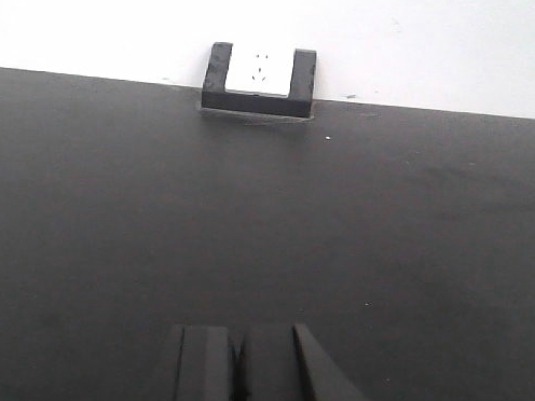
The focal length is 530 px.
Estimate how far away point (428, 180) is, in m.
0.554
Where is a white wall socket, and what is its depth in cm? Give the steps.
Location: (260, 69)
Opposite edges: (229, 66), (291, 72)
Span in pixels = √((291 − 229)² + (72 − 66)²) = 62 px
Physical span ≈ 8.4 cm
Depth = focal length × physical span / span in pixels = 530 × 8.4 / 62 = 71.8 cm
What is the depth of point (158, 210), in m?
0.475
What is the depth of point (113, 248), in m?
0.418
